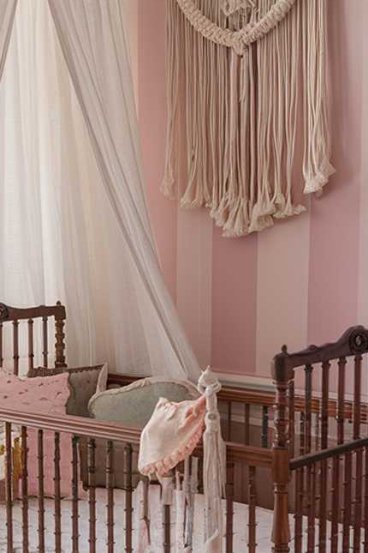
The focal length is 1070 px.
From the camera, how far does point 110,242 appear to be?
319 cm

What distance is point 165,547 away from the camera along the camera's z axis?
7.69 ft

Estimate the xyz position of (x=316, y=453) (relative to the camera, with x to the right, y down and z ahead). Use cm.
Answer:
(29, 38, 232)

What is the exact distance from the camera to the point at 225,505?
238cm

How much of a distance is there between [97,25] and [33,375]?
1.04 m

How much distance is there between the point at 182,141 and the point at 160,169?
120 mm

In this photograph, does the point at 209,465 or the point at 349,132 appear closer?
the point at 209,465

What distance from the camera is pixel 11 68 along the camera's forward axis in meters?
3.18

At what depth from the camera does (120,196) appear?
2940 mm

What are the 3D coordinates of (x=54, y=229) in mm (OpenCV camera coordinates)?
(-395, -143, 3237)

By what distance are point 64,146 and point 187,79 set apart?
1.37 feet

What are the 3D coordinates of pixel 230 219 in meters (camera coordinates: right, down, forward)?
(0.13, -0.16, 3.13)

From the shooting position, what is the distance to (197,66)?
3183 mm

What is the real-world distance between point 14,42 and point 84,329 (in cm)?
89

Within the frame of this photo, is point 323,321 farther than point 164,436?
Yes

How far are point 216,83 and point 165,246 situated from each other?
0.52m

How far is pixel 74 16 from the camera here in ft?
9.65

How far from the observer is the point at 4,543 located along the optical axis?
2.72 m

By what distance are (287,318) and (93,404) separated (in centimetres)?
61

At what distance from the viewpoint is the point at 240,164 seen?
10.2 ft
